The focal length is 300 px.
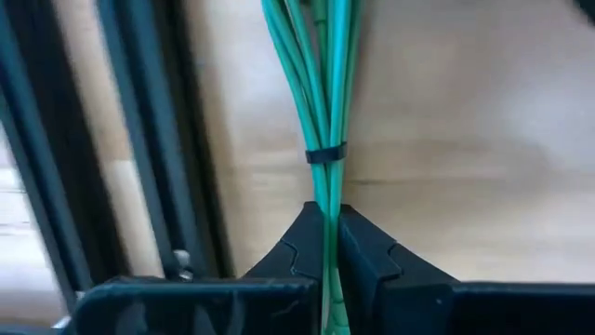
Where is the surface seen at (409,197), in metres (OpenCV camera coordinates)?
(0.042, 0.010, 0.114)

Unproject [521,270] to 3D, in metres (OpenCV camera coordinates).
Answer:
(0.085, 0.038, 0.114)

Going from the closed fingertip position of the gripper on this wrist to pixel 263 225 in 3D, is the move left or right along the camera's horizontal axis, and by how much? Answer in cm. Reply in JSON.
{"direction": "left", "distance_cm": 2.5}

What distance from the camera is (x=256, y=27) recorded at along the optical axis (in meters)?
0.108

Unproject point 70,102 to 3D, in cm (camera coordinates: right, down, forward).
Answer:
(-9.7, -2.9, 12.6)

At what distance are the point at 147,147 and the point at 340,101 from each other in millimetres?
75

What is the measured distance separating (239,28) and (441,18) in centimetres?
6.9

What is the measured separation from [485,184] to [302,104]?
7.3 centimetres

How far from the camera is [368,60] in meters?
0.105

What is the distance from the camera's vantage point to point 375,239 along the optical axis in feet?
0.251

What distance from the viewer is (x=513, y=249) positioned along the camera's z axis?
11.2cm

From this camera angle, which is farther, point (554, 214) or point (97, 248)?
point (97, 248)

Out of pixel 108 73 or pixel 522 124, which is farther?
pixel 108 73

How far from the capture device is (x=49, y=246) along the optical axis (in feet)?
0.441

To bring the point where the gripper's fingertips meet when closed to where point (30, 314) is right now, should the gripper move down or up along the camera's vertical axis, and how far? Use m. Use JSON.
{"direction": "down", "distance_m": 0.062}

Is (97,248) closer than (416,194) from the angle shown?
No

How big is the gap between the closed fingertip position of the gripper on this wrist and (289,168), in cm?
2.6

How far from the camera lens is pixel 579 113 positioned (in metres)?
0.098

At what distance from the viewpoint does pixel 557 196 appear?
4.14 inches

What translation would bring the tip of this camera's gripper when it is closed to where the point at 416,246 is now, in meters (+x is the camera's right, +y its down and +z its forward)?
(0.036, 0.011, 0.009)

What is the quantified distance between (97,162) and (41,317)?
0.106m

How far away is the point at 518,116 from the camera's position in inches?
3.98

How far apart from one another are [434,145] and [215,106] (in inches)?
3.30

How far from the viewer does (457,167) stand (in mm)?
109

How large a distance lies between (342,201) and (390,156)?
2.5 centimetres
